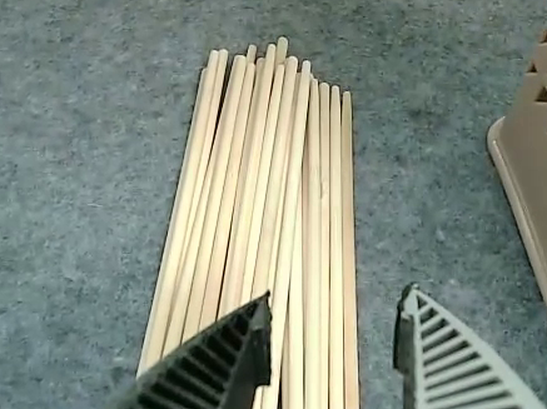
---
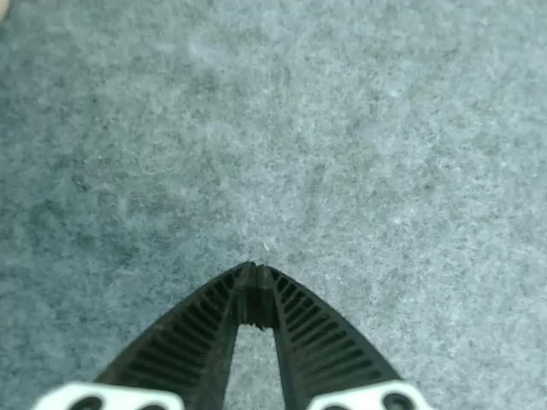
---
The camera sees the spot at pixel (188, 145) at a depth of 5.4 inches.
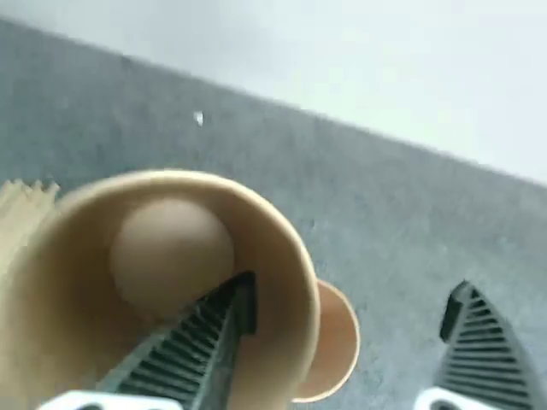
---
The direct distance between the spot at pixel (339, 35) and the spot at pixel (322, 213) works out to 6.1 inches.
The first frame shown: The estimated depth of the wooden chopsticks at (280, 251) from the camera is 9.1 inches.
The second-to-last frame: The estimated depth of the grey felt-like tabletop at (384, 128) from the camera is 5.7 inches.
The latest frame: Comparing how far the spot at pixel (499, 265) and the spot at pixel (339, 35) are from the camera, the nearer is the spot at pixel (339, 35).
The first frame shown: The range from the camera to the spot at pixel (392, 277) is 9.1 inches.
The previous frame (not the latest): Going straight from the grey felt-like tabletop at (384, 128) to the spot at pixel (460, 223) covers 1.8 inches.
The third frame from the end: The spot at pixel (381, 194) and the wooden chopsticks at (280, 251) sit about 2.2 inches from each other.
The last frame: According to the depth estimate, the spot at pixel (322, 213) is 14.4 inches from the camera.
